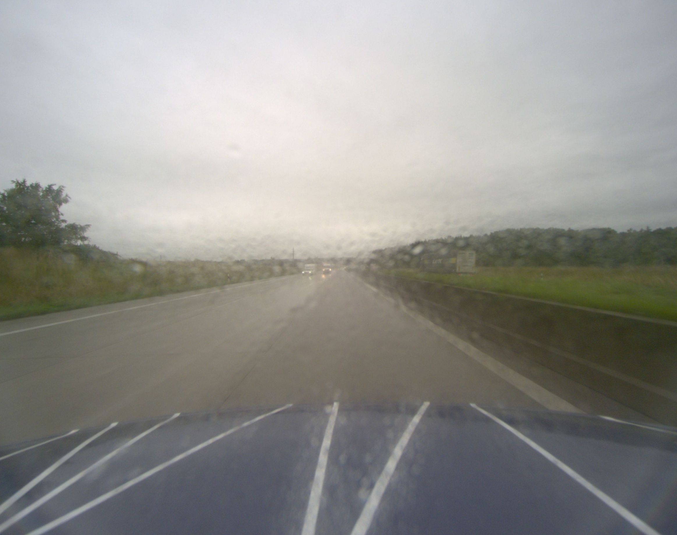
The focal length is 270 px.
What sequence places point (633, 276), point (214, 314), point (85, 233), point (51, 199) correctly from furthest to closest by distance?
point (85, 233) → point (51, 199) → point (633, 276) → point (214, 314)

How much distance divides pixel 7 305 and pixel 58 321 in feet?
20.2

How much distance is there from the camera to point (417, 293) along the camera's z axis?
1026 cm

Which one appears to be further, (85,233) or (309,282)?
(85,233)

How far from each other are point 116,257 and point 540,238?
223 ft

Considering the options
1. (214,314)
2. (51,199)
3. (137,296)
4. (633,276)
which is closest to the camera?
(214,314)

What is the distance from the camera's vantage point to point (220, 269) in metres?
38.6

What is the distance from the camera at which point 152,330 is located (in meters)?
7.58

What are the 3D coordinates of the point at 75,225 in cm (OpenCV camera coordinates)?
(-3289, -524, 3298)

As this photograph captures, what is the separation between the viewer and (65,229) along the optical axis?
104ft

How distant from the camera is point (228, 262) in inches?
1880

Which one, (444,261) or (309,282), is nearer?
(309,282)

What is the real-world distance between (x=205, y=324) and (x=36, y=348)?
139 inches

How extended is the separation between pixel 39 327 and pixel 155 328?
13.5ft

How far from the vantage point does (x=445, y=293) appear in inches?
303

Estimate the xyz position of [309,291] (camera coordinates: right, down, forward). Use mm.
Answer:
(-2025, 1625, 17974)

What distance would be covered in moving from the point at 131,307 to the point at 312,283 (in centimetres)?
1473

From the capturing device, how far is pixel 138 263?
81.6 feet

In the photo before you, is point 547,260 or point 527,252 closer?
point 547,260

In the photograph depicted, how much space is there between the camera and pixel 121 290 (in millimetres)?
18364

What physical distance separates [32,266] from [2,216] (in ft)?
76.0

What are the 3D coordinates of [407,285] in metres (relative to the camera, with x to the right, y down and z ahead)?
(3.07, 0.80, 11.93)

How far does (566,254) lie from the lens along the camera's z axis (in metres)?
51.9
